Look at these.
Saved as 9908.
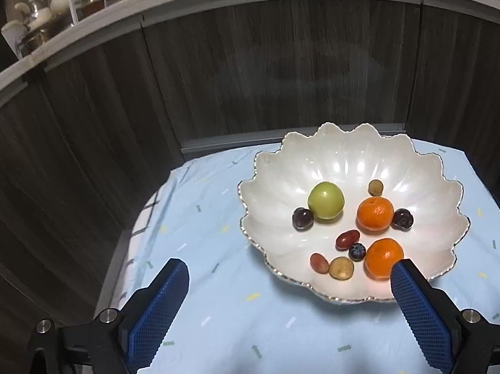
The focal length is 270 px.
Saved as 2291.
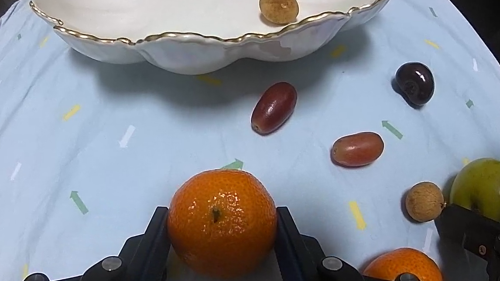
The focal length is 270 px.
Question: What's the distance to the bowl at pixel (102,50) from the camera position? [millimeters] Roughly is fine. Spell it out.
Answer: One hundred twenty-one millimetres.

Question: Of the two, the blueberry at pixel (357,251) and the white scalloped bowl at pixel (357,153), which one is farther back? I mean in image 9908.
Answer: The white scalloped bowl.

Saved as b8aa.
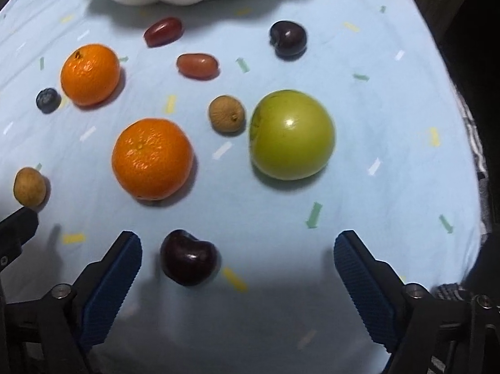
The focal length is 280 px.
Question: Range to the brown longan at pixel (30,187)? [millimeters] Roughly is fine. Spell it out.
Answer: One hundred forty-two millimetres.

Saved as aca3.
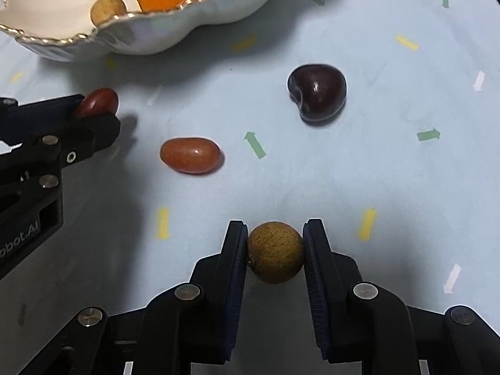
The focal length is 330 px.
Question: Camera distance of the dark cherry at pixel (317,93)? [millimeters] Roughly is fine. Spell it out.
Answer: One hundred fifty-three millimetres.

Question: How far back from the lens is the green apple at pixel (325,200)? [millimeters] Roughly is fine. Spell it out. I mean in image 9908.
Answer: Three hundred twenty-nine millimetres.

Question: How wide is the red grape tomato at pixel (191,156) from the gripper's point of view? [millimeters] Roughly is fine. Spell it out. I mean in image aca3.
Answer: Nineteen millimetres.

